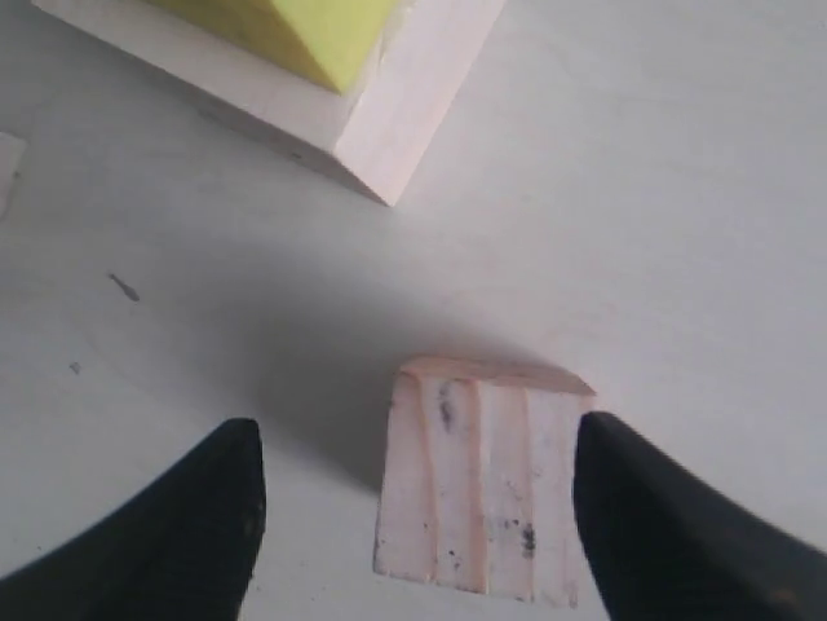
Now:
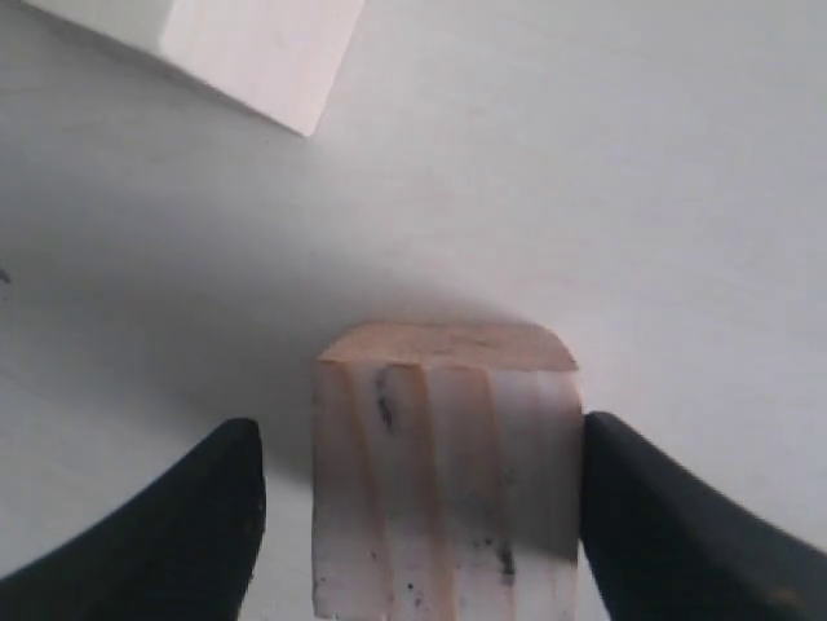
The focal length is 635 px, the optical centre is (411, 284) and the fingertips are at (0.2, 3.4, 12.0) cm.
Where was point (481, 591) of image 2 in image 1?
[507, 561]
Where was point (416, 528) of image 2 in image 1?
[461, 507]
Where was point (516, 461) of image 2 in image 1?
[543, 459]
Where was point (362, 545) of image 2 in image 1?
[417, 517]
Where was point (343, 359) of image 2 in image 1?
[415, 372]
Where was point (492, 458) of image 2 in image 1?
[525, 456]
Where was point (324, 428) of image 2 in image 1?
[396, 424]
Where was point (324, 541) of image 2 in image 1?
[387, 511]
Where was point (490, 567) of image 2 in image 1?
[516, 542]
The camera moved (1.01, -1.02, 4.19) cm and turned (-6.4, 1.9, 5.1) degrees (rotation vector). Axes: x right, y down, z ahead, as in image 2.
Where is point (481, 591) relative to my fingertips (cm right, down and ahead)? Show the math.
In image 1: (507, 561)
Lens distortion: small
Corrected for the turn = (507, 561) rotated by (6.4, -1.9, -5.1) degrees = (502, 471)
Parallax in y = 471 - 591 = -120 px
Pixels from centre = 471 - 284 = 187 px
Depth = (focal length * move down - pixels from centre * move ahead) / parallax = (635 * (-1.02) - 187 * 4.19) / (-120) = (-647.7 - 783.53) / (-120) = -1431.23 / (-120) = 11.9 cm
Right of the camera = (x - centre x) * depth / focal length = (481 - 411) * 11.9 / 635 = 1.3 cm
Down from the camera = (y - centre y) * depth / focal length = (591 - 284) * 11.9 / 635 = 5.8 cm
From the fingertips = (right, down, depth) - fingertips = (1.3, 5.8, 11.9) - (0.2, 3.4, 12.0) = (1.1, 2.4, -0.1) cm
Would the fingertips close on that exact spot? no
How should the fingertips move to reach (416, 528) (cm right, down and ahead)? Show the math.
In image 1: (461, 507)
Lens distortion: small
Corrected for the turn = (461, 507) rotated by (6.4, -1.9, -5.1) degrees = (454, 426)
Parallax in y = 426 - 528 = -102 px
Pixels from centre = 426 - 284 = 142 px
Depth = (focal length * move down - pixels from centre * move ahead) / parallax = (635 * (-1.02) - 142 * 4.19) / (-102) = (-647.7 - 594.98) / (-102) = -1242.68 / (-102) = 12.2 cm
Right of the camera = (x - centre x) * depth / focal length = (416 - 411) * 12.2 / 635 = 0.1 cm
Down from the camera = (y - centre y) * depth / focal length = (528 - 284) * 12.2 / 635 = 4.7 cm
From the fingertips = (right, down, depth) - fingertips = (0.1, 4.7, 12.2) - (0.2, 3.4, 12.0) = (-0.1, 1.3, 0.2) cm
Would the fingertips close on that exact spot? maybe
